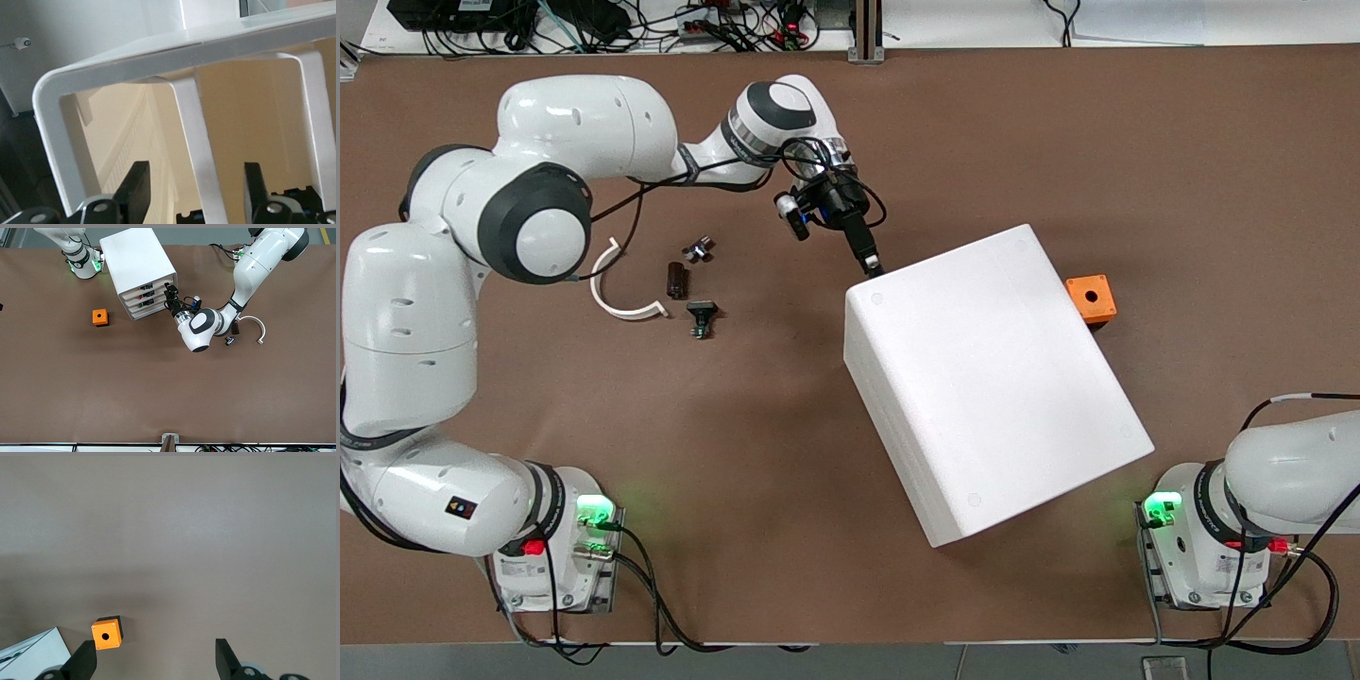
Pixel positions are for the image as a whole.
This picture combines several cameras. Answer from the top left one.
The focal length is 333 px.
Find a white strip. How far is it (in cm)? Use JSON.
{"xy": [196, 139], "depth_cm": 16.9}
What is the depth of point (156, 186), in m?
0.386
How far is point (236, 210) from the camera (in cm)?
20.9
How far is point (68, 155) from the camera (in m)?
0.159
